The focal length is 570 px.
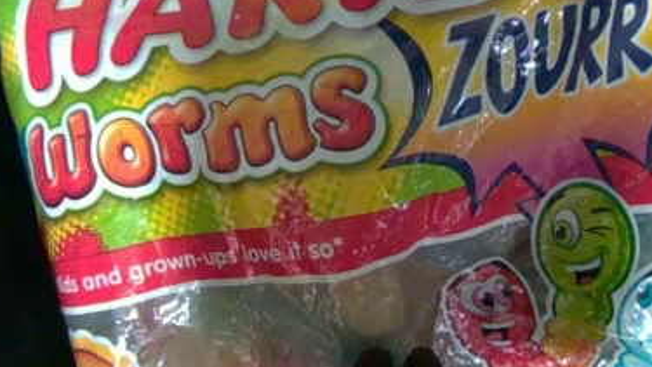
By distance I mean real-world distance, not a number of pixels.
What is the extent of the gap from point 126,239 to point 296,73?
0.04 m

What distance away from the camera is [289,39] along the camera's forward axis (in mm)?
96

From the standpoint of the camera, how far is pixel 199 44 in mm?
100

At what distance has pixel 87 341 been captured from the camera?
10.9 cm

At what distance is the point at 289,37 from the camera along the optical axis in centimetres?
9.6

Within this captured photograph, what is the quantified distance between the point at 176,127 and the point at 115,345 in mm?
42

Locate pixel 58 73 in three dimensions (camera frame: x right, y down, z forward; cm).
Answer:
(-4.7, -1.9, 10.6)

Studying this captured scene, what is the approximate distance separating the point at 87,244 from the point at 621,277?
0.304ft

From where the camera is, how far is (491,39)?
0.09m

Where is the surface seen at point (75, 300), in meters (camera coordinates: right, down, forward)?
(-0.045, 0.021, 0.109)

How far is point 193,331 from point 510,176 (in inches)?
2.47

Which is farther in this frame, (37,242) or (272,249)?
(37,242)

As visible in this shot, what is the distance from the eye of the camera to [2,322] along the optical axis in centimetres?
11.6

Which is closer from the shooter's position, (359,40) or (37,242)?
(359,40)

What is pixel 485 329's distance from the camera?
94mm

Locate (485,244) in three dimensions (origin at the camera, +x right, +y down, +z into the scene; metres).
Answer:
(0.027, 0.010, 0.092)

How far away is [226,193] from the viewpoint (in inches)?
4.02

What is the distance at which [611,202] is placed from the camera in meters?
0.09

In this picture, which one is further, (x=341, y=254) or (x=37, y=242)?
(x=37, y=242)

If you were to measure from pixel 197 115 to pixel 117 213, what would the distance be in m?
0.02

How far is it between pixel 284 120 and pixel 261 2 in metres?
0.02
